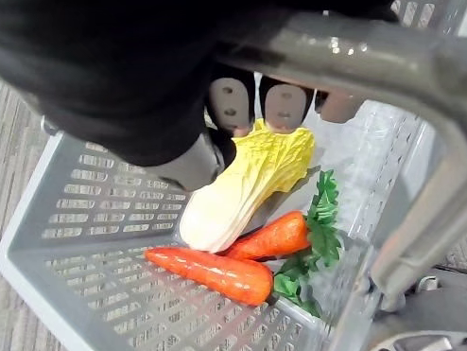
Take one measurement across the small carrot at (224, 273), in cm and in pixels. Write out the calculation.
Real span ≈ 13.8 cm
Opposite edges: (151, 249), (271, 289)
Span in the image = √((271 - 151)² + (289 - 249)²) = 126 px
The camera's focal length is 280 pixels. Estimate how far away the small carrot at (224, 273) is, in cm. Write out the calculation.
Depth = focal length × real span / span in the image = 280 × 13.8 / 126 = 30.7 cm
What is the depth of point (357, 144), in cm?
33.6
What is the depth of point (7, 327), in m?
0.724
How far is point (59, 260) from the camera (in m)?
0.260
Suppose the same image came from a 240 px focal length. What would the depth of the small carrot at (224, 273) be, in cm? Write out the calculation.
Depth = focal length × real span / span in the image = 240 × 13.8 / 126 = 26.3 cm
